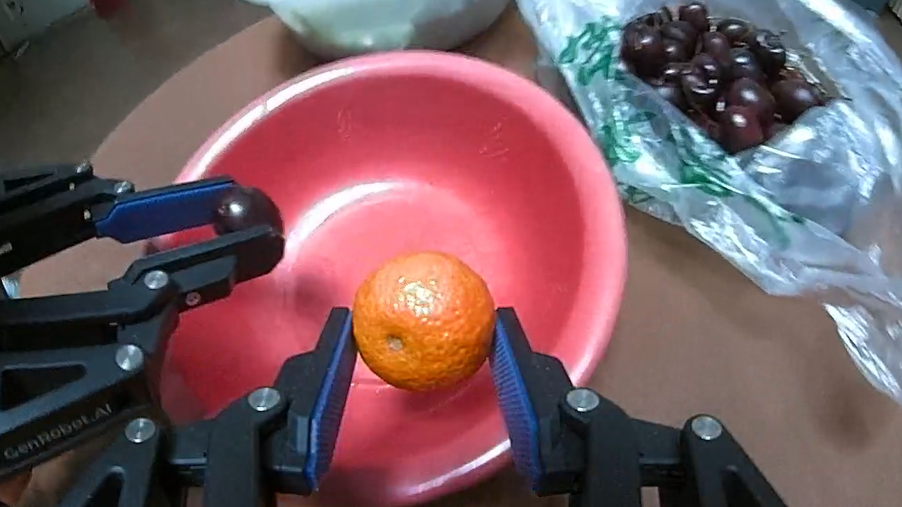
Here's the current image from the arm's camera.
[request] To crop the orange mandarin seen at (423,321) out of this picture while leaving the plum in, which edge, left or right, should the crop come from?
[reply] right
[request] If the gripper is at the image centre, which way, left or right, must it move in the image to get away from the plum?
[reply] right
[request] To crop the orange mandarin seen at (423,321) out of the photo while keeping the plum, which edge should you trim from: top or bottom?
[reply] bottom
